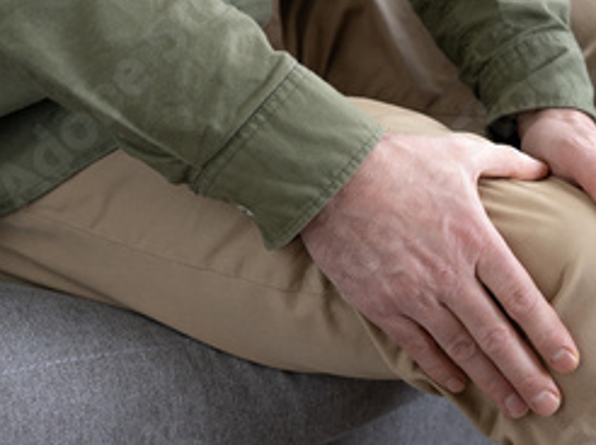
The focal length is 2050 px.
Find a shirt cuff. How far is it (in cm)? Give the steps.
Location: (291, 155)
Edges: (241, 206), (350, 102)
Span in the image = sqrt((350 - 241)^2 + (206 - 102)^2) = 151 px
Physical span ≈ 10.5 cm
Distance from the camera = focal length * physical span / span in the image = 2050 * 10.5 / 151 = 142.5 cm
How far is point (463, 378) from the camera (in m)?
1.447
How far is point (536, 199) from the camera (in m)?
1.456
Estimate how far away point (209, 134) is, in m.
1.428
